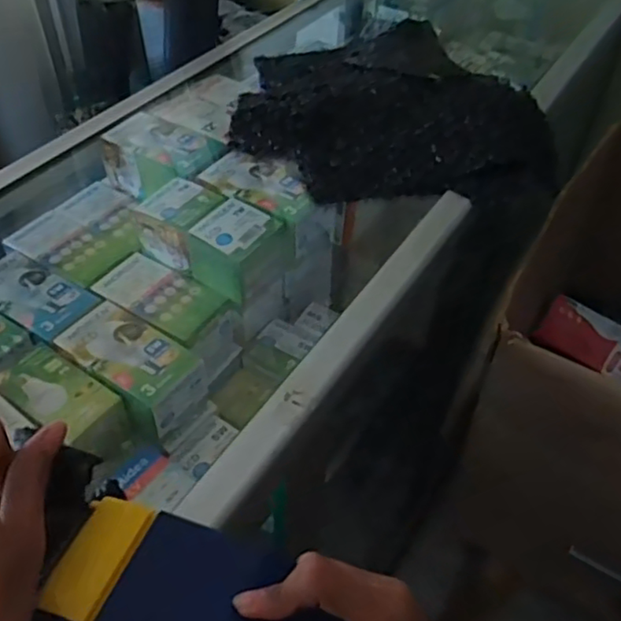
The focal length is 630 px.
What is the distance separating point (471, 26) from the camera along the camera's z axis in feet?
3.86

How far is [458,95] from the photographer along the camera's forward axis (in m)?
0.66

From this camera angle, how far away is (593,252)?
1.03m

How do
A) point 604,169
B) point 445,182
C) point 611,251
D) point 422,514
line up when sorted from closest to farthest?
point 445,182
point 604,169
point 611,251
point 422,514

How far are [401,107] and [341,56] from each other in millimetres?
164

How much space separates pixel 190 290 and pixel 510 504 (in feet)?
1.32

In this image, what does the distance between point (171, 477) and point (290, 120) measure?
1.181ft

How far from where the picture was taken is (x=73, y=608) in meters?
0.26

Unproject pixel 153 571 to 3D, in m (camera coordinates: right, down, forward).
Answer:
(-0.068, 0.113, 0.274)

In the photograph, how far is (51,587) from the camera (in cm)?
26.9

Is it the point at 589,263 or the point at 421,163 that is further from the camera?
the point at 589,263

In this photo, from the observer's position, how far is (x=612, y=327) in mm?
814

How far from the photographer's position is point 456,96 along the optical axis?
660mm

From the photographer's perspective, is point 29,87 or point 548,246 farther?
point 29,87

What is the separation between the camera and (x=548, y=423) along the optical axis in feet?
1.81

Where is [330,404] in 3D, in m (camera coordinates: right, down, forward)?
(0.030, 0.140, 0.940)

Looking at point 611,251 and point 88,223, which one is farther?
point 611,251

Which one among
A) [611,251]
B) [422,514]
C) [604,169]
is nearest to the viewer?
[604,169]

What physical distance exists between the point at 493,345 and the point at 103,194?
1.444ft

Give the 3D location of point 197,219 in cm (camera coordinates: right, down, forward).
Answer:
(-10.3, -8.4, 57.8)

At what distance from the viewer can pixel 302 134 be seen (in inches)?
24.62

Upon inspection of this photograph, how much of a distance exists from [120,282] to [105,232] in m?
0.08

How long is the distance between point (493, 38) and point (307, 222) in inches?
31.05
